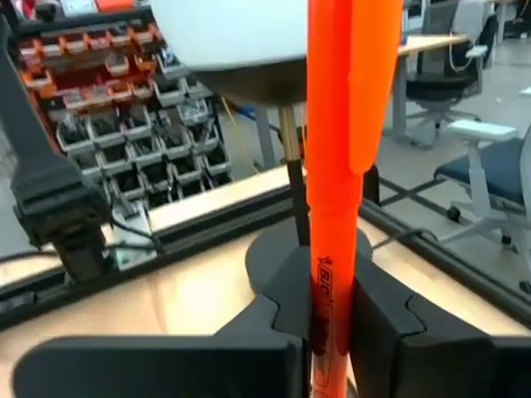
**Side offset from my fingertips to the orange pen seen at column 354, row 25?**
The left/right displacement of the orange pen seen at column 354, row 25 relative to the tool tip is 1mm to the right.

